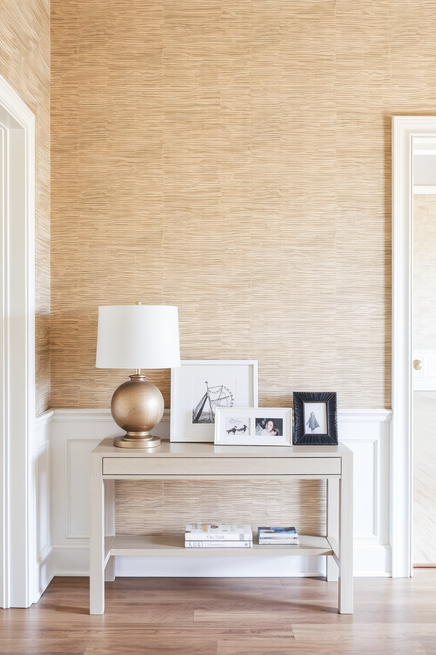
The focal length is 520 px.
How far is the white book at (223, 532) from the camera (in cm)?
236.5
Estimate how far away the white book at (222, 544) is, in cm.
235.0
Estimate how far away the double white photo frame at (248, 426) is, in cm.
239.6
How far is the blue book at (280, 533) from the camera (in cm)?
242.8
